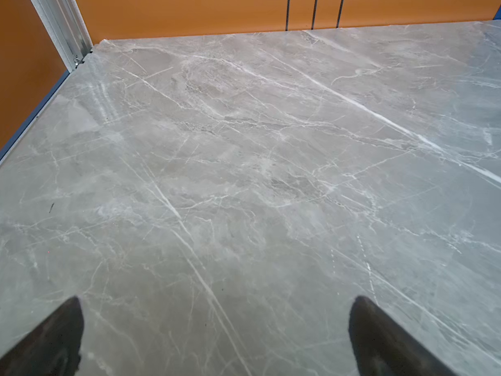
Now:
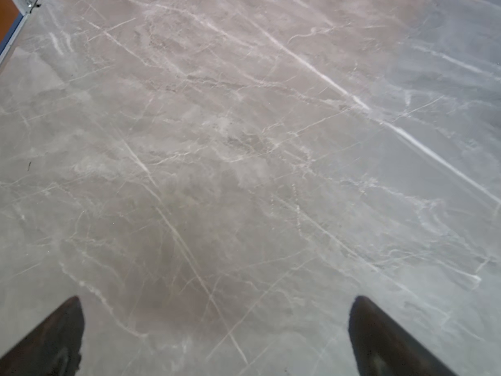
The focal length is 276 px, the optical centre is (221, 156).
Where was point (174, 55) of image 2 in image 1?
[210, 98]
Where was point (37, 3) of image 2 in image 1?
[83, 60]
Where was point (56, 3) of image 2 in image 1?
[99, 57]
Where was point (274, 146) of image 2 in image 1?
[329, 189]
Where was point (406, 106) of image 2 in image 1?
[488, 146]
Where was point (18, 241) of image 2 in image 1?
[25, 294]
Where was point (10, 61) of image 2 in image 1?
[50, 107]
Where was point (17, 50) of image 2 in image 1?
[58, 97]
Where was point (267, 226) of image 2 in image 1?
[330, 289]
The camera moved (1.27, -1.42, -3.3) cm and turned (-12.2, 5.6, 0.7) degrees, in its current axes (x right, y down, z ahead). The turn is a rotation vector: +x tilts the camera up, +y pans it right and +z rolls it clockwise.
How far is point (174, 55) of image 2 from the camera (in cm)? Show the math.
Same point in image 1: (210, 98)
Lens distortion: small, but non-square pixels can throw off triangulation
Depth ≈ 31.2 cm
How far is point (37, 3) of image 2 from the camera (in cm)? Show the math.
Same point in image 1: (83, 60)
Lens distortion: small, but non-square pixels can throw off triangulation
Depth ≈ 38.3 cm
